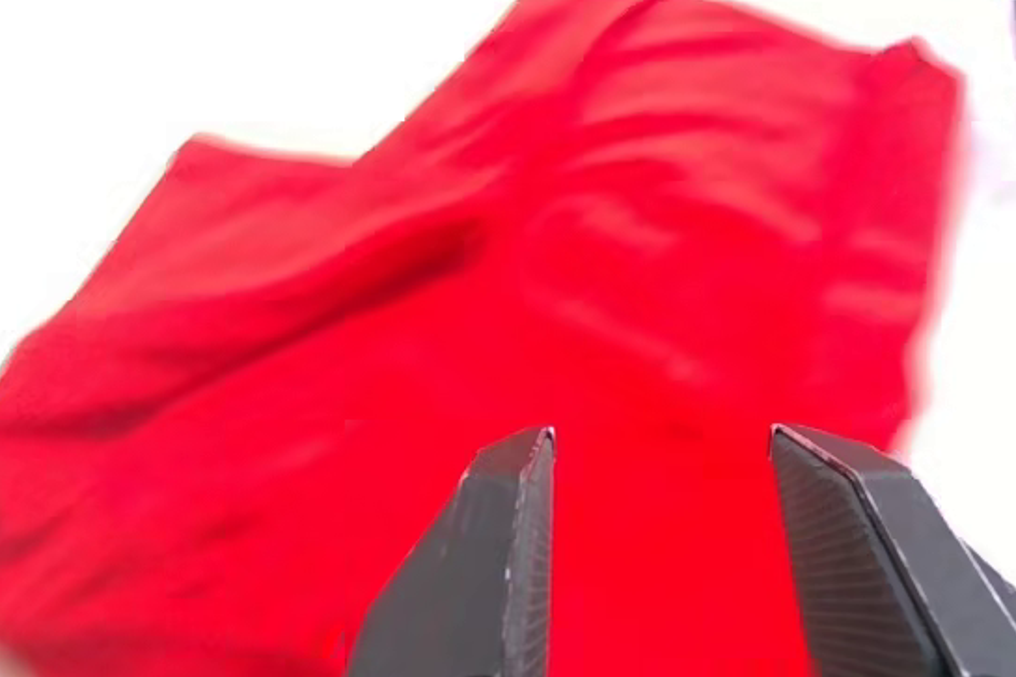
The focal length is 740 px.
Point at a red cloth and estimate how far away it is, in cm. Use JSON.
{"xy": [647, 235], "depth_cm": 27.8}
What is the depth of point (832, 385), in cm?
24.9
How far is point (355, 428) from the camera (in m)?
0.217
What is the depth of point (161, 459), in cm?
20.1
